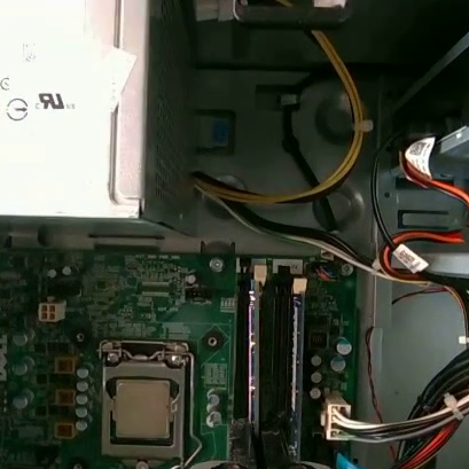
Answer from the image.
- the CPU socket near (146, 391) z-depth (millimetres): 251
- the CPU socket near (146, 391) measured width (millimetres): 48
